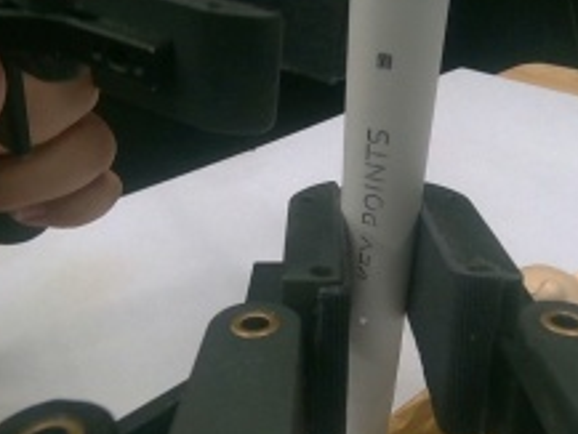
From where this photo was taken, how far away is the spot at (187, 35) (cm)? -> 10 cm
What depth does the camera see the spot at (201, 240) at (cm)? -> 39 cm
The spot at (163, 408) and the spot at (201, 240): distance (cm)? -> 33 cm
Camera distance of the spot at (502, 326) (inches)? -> 3 in
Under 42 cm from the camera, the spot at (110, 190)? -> yes
